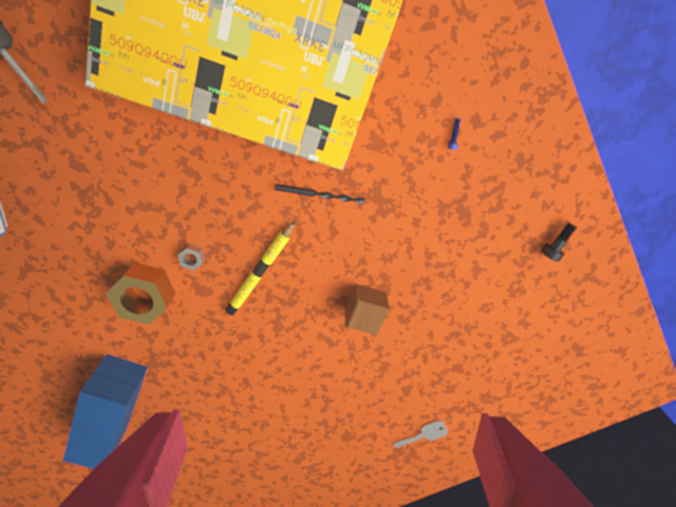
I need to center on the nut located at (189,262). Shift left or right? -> left
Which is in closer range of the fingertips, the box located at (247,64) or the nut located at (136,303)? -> the box
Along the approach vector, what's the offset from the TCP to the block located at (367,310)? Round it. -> 18 centimeters
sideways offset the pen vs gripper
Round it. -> 6 centimeters left
